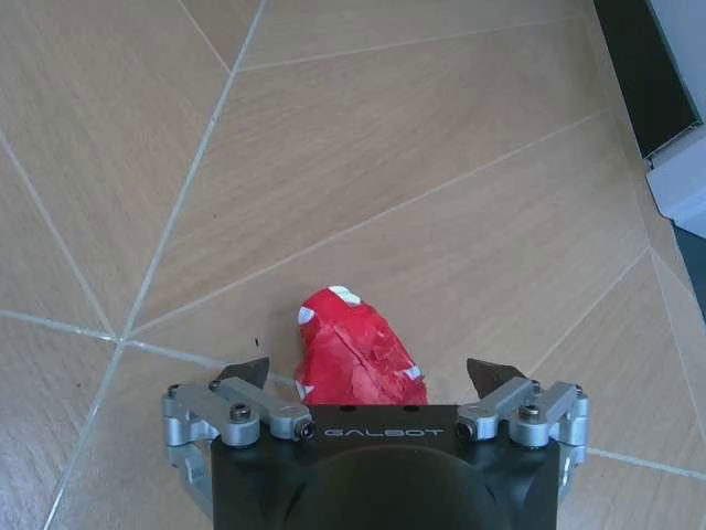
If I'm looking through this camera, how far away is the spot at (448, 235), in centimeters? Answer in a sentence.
The estimated depth of the spot at (448, 235) from the camera is 31.2 cm.
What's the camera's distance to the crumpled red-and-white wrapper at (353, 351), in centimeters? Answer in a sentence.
Seen from the camera, the crumpled red-and-white wrapper at (353, 351) lies at a depth of 19.5 cm.
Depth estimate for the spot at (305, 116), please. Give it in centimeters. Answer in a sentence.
The scene depth at the spot at (305, 116) is 31.0 cm.
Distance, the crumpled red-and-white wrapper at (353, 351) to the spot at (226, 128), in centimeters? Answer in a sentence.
Going straight from the crumpled red-and-white wrapper at (353, 351) to the spot at (226, 128) covers 17.3 cm.
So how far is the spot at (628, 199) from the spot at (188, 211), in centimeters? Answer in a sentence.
The distance from the spot at (628, 199) to the spot at (188, 211) is 42.6 cm.
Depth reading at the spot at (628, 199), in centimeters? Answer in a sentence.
From the viewpoint of this photo, the spot at (628, 199) is 43.7 cm away.
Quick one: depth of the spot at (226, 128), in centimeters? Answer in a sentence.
In camera coordinates, the spot at (226, 128) has a depth of 27.8 cm.
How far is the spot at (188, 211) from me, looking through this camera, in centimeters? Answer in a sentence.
The photo places the spot at (188, 211) at a depth of 24.2 cm.
